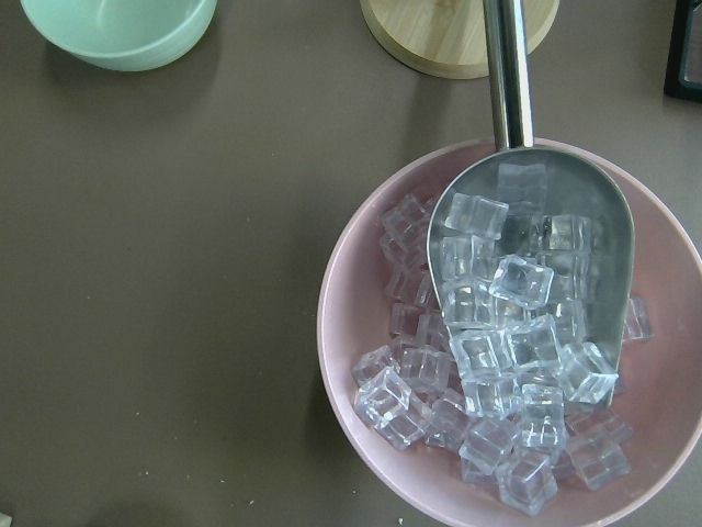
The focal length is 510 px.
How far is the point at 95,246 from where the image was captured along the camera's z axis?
36.6 centimetres

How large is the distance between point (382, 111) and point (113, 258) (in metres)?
0.222

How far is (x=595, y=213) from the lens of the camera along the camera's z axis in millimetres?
259

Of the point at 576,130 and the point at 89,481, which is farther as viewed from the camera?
the point at 576,130

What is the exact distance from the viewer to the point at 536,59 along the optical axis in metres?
0.379

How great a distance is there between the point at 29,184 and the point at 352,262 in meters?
0.262

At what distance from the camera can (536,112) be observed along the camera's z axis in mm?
373

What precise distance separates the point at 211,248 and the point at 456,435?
20.8 centimetres

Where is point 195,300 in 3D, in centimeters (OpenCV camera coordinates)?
(-11.1, 2.7, 35.8)

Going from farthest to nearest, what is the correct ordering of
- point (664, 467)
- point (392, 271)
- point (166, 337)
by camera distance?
1. point (166, 337)
2. point (392, 271)
3. point (664, 467)

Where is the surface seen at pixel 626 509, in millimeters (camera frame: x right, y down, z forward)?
(131, 118, 241)

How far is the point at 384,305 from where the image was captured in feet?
1.098

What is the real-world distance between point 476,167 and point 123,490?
12.08 inches

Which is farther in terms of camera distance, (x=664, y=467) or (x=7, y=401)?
(x=7, y=401)

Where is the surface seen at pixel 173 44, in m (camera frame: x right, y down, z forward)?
(-0.119, -0.145, 0.338)

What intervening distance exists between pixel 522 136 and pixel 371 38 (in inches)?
7.45

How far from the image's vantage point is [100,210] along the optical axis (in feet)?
1.212

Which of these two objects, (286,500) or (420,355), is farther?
(286,500)

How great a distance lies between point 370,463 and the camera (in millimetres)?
243

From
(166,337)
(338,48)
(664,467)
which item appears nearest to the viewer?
(664,467)

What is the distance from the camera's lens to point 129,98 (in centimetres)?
38.2

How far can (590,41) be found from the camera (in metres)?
0.380

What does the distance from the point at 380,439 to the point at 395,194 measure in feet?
0.442
